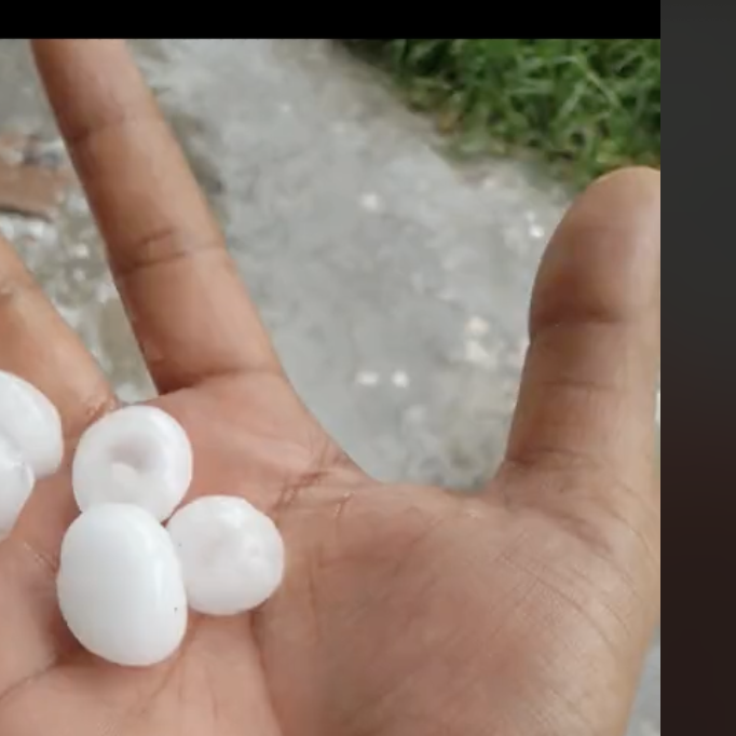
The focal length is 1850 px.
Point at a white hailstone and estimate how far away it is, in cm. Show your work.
Position in the image: (122, 586)
Edge pixels: (98, 505), (147, 666)
Span in pixels = sqrt((147 - 98)^2 + (666 - 505)^2) = 168 px
Actual span ≈ 3.1 cm
Depth = focal length * actual span / span in pixels = 1850 * 3.1 / 168 = 34.1 cm
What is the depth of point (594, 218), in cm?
35.0
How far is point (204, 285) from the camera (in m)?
0.40
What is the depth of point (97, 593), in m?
0.34
